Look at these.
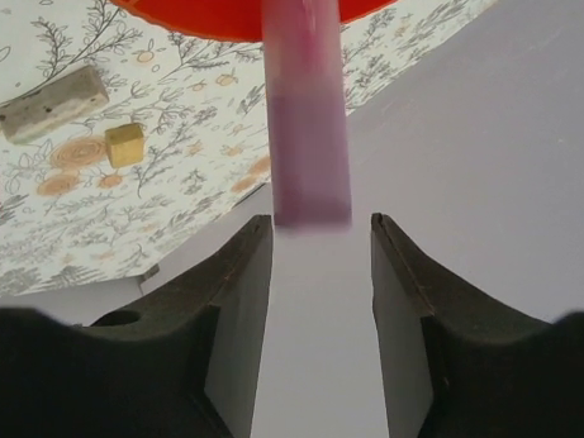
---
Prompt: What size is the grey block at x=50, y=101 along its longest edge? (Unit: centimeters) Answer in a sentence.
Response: At full length, the grey block at x=50, y=101 measures close to 5.6 cm.

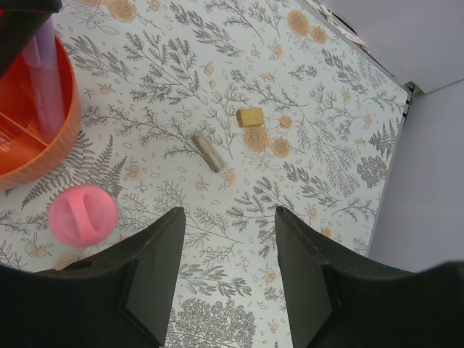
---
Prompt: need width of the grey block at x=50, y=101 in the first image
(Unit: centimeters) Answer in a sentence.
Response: From the image, the width of the grey block at x=50, y=101 in the first image is estimated at 2.4 cm.

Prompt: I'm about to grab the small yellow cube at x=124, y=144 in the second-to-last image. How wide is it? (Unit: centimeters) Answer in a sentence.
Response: The small yellow cube at x=124, y=144 in the second-to-last image has a width of 2.3 cm.

